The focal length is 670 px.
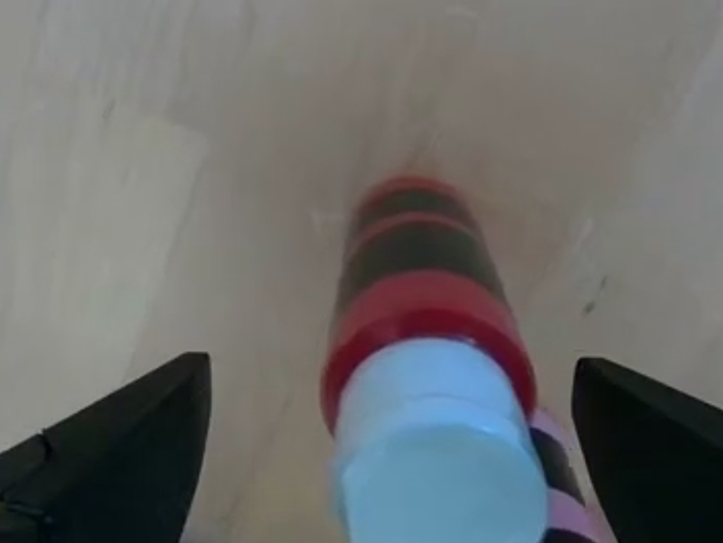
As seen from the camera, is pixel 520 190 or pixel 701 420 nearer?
pixel 701 420

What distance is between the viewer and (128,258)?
0.177 m

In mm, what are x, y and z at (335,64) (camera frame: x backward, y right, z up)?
(-157, -6, 49)

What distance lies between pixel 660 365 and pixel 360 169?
0.098 metres

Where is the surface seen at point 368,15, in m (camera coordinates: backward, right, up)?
(-0.153, 0.001, 0.059)

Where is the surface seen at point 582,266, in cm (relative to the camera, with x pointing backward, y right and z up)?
(-17.5, 5.7, 0.1)

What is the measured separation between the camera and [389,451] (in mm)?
80

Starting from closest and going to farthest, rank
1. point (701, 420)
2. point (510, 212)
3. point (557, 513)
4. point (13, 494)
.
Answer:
point (13, 494)
point (701, 420)
point (557, 513)
point (510, 212)

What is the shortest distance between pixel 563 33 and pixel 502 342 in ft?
0.291

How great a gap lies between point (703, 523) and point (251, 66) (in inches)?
5.09

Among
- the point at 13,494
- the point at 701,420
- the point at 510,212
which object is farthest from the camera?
the point at 510,212

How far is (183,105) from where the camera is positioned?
0.529 ft

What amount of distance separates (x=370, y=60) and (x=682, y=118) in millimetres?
75

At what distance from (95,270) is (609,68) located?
0.140 metres

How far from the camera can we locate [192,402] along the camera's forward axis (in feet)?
0.307

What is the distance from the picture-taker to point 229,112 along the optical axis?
0.162m

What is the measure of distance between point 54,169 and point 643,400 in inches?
5.81

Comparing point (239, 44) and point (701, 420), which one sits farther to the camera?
point (239, 44)

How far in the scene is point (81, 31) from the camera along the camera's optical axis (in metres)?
0.155

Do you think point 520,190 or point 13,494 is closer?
point 13,494

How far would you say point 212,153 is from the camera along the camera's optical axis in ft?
0.544

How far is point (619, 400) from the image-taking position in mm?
93

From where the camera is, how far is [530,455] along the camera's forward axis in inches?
3.23
